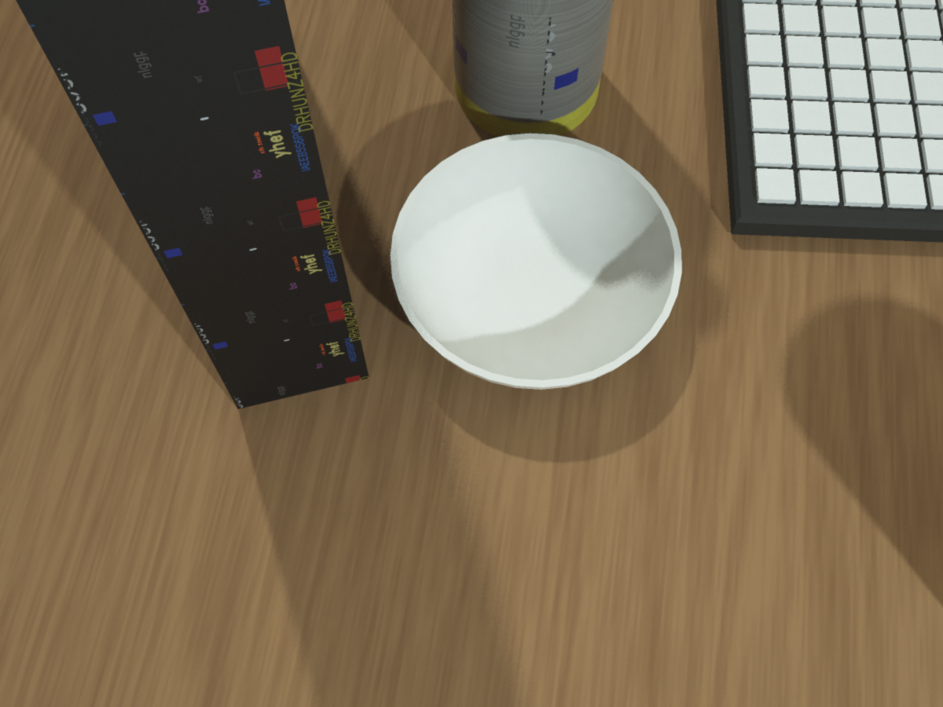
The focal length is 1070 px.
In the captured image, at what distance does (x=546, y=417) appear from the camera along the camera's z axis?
1.462ft

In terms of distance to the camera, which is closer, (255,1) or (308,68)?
(255,1)

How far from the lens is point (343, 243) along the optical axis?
0.48 metres

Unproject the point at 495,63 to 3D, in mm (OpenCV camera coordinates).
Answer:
(10, -124, 458)

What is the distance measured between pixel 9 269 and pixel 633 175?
0.28 m

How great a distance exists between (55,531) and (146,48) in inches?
9.51

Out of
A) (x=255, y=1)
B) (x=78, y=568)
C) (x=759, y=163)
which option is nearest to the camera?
(x=255, y=1)

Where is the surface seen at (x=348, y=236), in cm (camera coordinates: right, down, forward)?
(-5.5, -5.2, 48.2)

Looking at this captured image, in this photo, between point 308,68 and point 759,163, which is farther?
point 308,68

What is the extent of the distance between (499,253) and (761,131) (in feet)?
0.44

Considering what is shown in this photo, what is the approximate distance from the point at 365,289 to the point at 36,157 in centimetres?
17.1

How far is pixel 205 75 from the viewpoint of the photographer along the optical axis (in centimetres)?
26.5

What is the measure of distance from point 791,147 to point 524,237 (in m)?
0.13

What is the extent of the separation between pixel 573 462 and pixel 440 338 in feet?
0.24

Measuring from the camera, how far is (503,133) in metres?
0.50

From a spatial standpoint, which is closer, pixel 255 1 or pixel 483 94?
pixel 255 1

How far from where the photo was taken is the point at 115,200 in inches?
19.30

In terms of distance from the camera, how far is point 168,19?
0.807ft

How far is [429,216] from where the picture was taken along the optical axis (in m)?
0.46

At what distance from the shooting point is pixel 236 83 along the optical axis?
0.27 m

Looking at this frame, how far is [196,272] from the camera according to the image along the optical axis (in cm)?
34.4

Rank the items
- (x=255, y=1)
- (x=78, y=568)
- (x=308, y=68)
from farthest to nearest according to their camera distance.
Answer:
1. (x=308, y=68)
2. (x=78, y=568)
3. (x=255, y=1)

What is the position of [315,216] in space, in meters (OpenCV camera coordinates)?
(-0.049, -0.043, 0.333)
